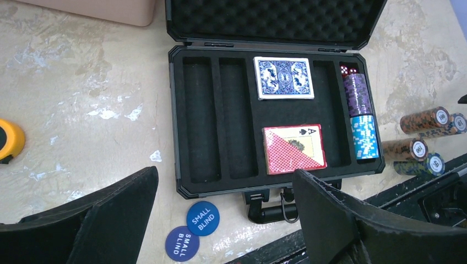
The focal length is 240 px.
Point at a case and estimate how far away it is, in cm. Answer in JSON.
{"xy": [229, 31], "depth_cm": 34.9}
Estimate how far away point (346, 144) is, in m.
0.38
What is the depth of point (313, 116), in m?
0.36
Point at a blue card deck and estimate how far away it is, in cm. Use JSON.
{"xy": [282, 72], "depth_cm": 35.5}
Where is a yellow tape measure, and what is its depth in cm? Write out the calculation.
Pixel: (12, 134)
Opposite edges: (12, 123), (12, 158)
Size in the image = 158 − 123 = 35 px
Real size ≈ 4.4 cm
Depth = focal length × real size / size in the image = 240 × 4.4 / 35 = 30.2 cm
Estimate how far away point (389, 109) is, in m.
0.48
